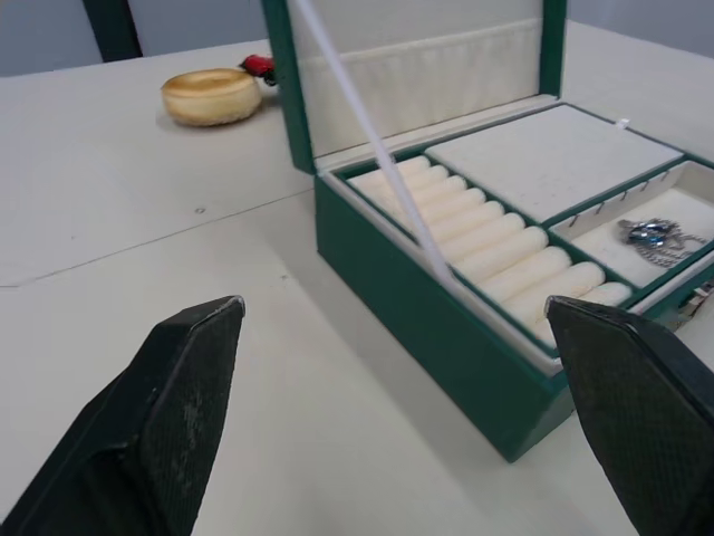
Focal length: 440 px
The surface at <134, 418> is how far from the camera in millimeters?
Looks like 58 mm.

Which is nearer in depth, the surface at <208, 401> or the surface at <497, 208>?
The surface at <208, 401> is closer to the camera.

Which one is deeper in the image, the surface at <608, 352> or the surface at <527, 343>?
The surface at <527, 343> sits farther back.

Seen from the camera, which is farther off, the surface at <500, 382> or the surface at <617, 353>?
The surface at <500, 382>, by depth.

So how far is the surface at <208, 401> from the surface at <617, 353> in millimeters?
My estimate is 71 mm.

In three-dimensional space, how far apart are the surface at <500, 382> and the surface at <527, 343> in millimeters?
Roughly 23 mm.

